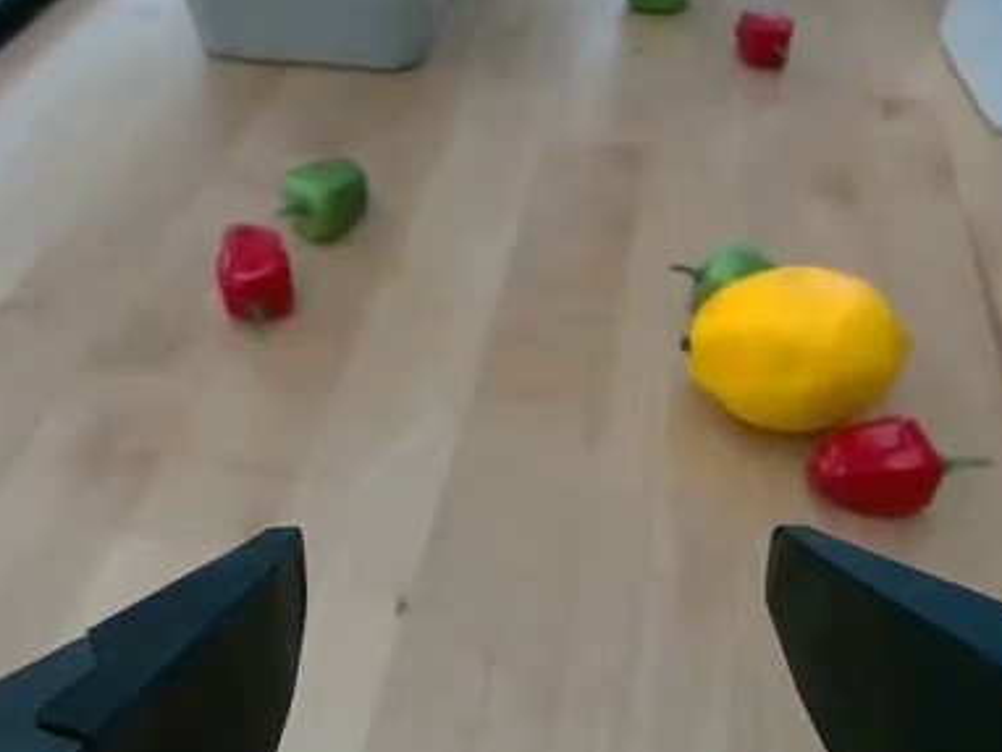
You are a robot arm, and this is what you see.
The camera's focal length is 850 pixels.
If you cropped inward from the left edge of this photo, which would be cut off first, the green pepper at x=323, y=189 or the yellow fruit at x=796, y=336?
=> The green pepper.
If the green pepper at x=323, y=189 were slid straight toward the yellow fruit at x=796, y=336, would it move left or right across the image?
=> Right.
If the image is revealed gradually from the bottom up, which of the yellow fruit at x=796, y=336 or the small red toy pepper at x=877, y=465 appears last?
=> The yellow fruit.
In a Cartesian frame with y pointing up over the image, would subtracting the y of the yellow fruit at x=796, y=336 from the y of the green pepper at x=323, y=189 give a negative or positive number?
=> Positive.
